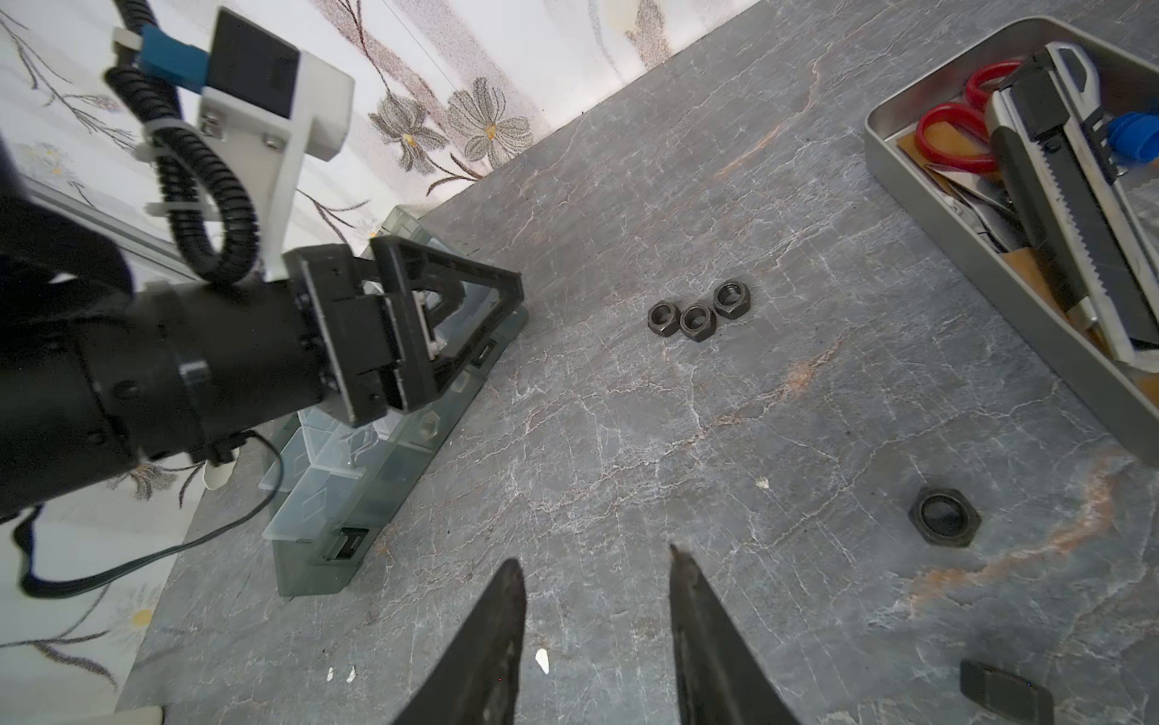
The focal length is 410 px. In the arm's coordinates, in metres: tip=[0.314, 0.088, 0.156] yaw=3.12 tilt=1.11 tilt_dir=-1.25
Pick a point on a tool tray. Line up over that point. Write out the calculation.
Tool tray: at (1064, 343)
Spot straight below the gripper: (756, 594)
Error right in the picture ≈ 0.138 m
Error up in the picture ≈ 0.076 m
Picture right, in the arm's axes = (cos(yaw), sin(yaw)) = (cos(3.12), sin(3.12)) = (-1.000, 0.022)
Picture up, in the arm's axes = (-sin(yaw), cos(yaw)) = (-0.022, -1.000)
Move = error right × picture right + error up × picture up = 0.138 × (-1.000, 0.022) + 0.076 × (-0.022, -1.000) = (-0.140, -0.073) m
Goal = tip + move = (0.314, 0.088) + (-0.140, -0.073) = (0.174, 0.015) m
Length of the move = √((-0.140)² + (-0.073)²) = 0.158 m
Lined up to begin with (within 0.02 m)? 0.158 ≥ 0.02, so no
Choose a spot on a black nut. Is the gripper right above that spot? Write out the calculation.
Black nut: at (948, 522)
Spot straight below the gripper: (756, 594)
Error right in the picture ≈ 0.084 m
Error up in the picture ≈ 0.023 m
Picture right, in the arm's axes = (cos(yaw), sin(yaw)) = (cos(3.12), sin(3.12)) = (-1.000, 0.022)
Picture up, in the arm's axes = (-sin(yaw), cos(yaw)) = (-0.022, -1.000)
Move = error right × picture right + error up × picture up = 0.084 × (-1.000, 0.022) + 0.023 × (-0.022, -1.000) = (-0.085, -0.021) m
Goal = tip + move = (0.314, 0.088) + (-0.085, -0.021) = (0.229, 0.067) m
Length of the move = √((-0.085)² + (-0.021)²) = 0.088 m
Lined up (within 0.02 m)? 0.088 ≥ 0.02, so no
